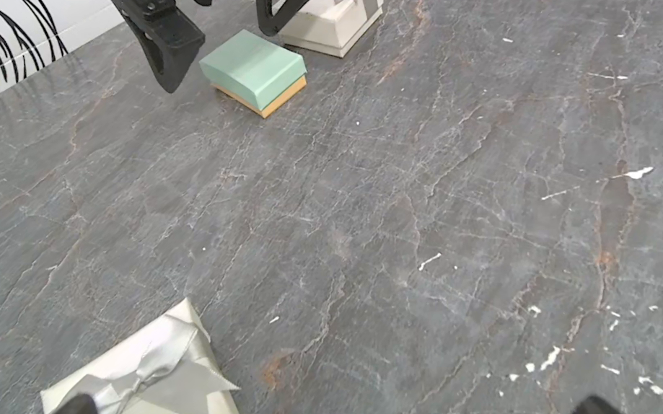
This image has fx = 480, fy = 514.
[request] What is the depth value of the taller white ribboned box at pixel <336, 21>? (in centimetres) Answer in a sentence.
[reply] Along the camera's viewing axis, the taller white ribboned box at pixel <336, 21> is 38.7 cm out.
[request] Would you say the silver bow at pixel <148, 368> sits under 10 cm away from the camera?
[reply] Nope.
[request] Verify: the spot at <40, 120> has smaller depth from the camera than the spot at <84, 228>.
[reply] Nope.
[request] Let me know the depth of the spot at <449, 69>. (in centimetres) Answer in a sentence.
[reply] From the viewpoint of this photo, the spot at <449, 69> is 37.6 cm away.
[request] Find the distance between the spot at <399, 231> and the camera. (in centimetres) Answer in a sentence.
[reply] The picture puts the spot at <399, 231> at a depth of 29.6 cm.
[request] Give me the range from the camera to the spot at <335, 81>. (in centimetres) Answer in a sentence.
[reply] The distance between the lens and the spot at <335, 81> is 39.5 cm.
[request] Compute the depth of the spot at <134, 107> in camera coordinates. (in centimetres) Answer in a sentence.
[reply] The distance from the camera to the spot at <134, 107> comes out to 42.9 cm.
